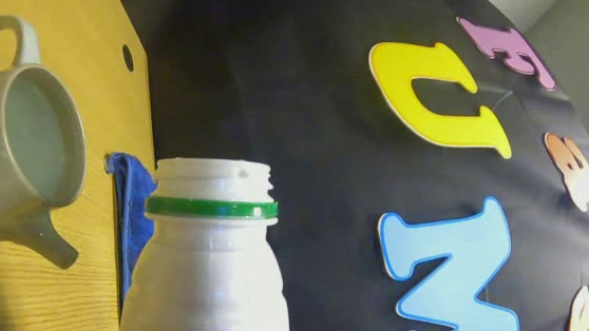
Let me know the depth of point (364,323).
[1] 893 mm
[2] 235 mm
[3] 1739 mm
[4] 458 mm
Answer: [4]
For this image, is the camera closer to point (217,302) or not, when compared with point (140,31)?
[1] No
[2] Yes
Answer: [2]
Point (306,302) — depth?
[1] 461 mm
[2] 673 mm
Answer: [1]
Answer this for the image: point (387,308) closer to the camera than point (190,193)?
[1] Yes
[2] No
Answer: [2]
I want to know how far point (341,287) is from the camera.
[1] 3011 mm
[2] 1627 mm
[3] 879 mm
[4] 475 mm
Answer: [4]
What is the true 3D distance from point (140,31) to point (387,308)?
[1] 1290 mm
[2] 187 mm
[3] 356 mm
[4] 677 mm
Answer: [4]
